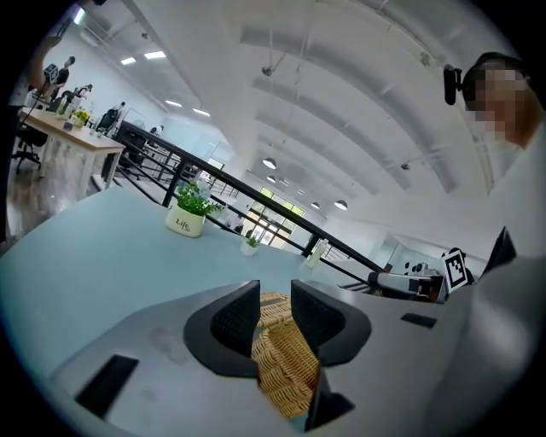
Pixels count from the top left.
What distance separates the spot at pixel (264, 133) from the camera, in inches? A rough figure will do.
183 inches
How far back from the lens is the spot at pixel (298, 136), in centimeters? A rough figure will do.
405 centimeters
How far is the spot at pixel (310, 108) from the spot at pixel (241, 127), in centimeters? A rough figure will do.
239 centimeters
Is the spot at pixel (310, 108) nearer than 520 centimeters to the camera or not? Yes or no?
yes
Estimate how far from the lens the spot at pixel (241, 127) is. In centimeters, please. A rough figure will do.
386 centimeters
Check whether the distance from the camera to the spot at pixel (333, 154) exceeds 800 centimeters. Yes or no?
no
